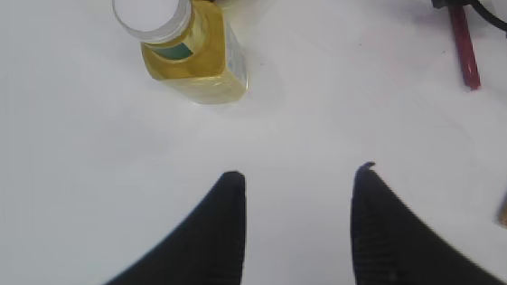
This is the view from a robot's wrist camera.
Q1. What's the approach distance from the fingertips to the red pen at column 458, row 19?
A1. The red pen at column 458, row 19 is 0.332 m ahead.

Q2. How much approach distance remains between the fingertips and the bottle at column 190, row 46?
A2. The bottle at column 190, row 46: 0.178 m.

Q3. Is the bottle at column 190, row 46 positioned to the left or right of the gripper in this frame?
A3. The answer is left.

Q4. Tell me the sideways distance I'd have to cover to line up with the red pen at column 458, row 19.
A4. For the red pen at column 458, row 19: 0.161 m right.

